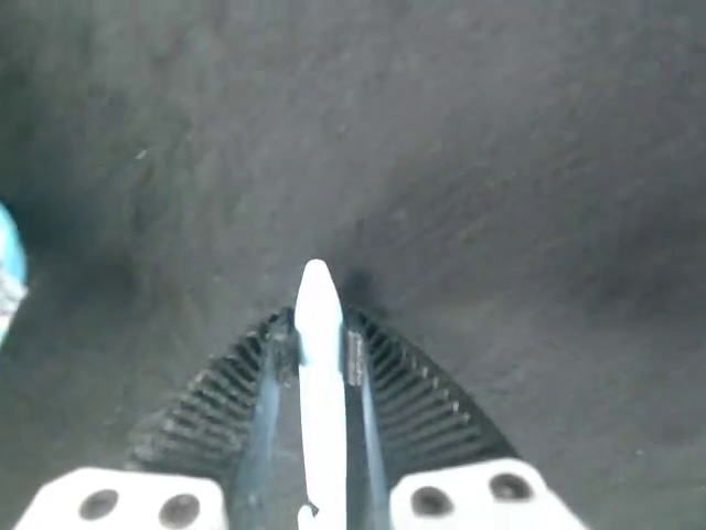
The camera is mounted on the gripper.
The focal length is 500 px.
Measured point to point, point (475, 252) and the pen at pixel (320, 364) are 4.9 cm apart.
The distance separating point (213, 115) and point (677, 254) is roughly 11.8 cm.
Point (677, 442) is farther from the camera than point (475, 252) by 2.0 cm.
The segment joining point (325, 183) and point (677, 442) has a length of 12.8 cm.
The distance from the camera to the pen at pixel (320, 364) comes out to 12.7 cm.
